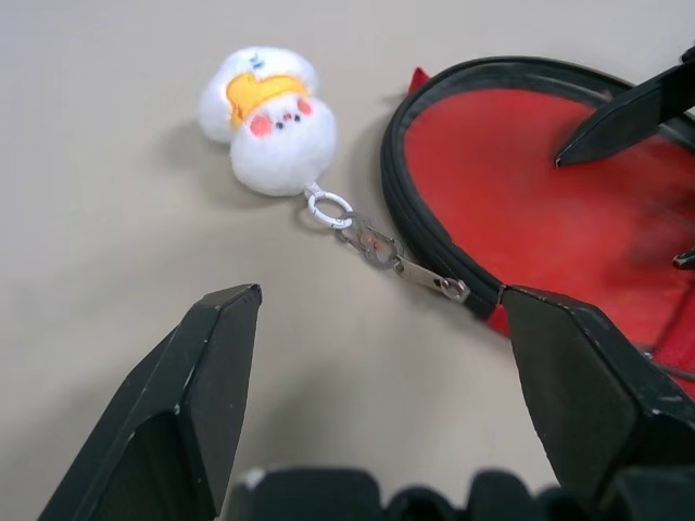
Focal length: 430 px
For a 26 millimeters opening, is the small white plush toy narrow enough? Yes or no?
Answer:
No
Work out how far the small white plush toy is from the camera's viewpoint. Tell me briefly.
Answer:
Maybe 166 millimeters.
